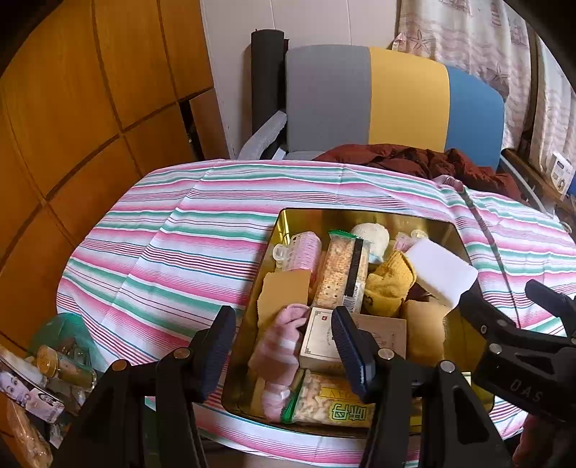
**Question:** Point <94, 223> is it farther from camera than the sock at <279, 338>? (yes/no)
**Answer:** Yes

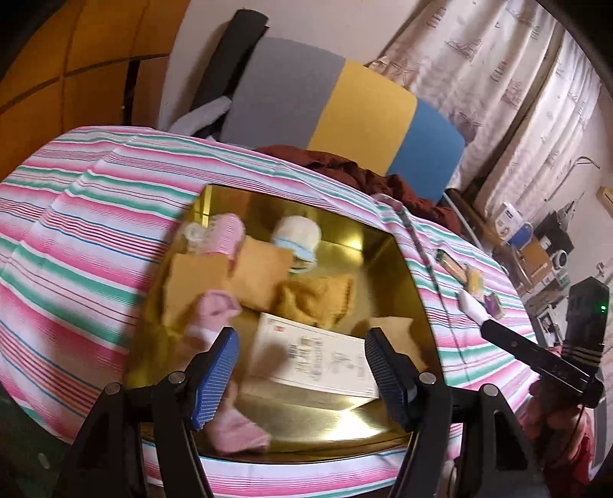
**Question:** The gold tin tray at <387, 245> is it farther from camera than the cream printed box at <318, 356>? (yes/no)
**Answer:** Yes

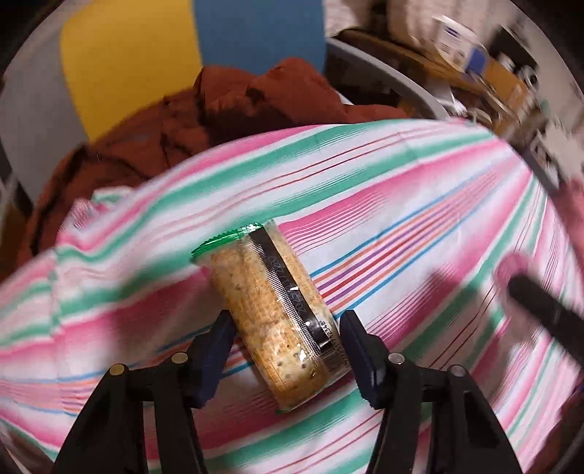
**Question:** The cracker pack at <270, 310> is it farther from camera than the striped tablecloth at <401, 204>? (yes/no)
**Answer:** No

